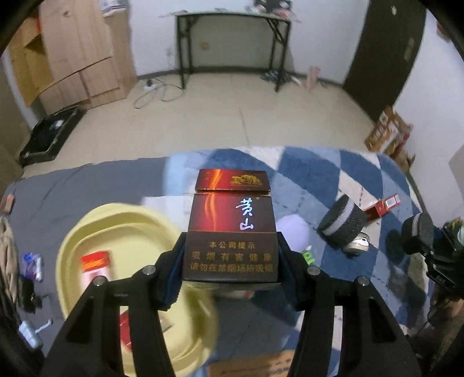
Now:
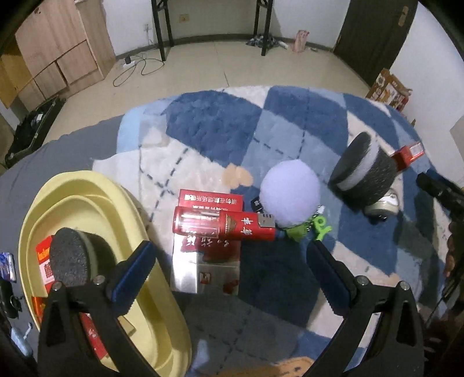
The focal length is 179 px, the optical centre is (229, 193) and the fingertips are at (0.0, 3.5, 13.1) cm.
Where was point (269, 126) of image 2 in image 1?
[279, 186]
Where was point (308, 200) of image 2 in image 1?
[300, 242]
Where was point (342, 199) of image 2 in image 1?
[326, 241]
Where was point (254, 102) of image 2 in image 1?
[269, 165]
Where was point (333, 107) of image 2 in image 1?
[329, 167]
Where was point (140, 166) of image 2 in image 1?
[184, 209]
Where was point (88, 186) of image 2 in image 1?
[145, 219]
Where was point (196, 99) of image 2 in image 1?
[227, 159]
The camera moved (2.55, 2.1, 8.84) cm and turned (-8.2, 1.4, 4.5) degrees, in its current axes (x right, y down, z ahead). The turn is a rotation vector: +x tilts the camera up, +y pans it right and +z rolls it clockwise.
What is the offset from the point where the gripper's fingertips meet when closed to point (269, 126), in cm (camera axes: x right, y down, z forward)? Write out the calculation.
Same point in image 1: (279, 186)
Lens distortion: too large to triangulate
Depth ≈ 20.4 cm
Right of the camera ≈ 4.9 cm
Down from the camera ≈ -8.2 cm
From the fingertips = (right, down, depth) − fingertips = (4.9, -8.2, 20.4) − (0.0, 3.5, 13.1) = (4.9, -11.7, 7.3) cm
Between the fingers? no
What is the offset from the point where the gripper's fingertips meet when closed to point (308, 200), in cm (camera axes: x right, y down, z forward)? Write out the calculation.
Same point in image 1: (300, 242)
Lens distortion: too large to triangulate
Depth ≈ 14.6 cm
Right of the camera ≈ 6.9 cm
Down from the camera ≈ 0.6 cm
From the fingertips = (right, down, depth) − fingertips = (6.9, 0.6, 14.6) − (0.0, 3.5, 13.1) = (6.9, -2.9, 1.5) cm
Between the fingers? no
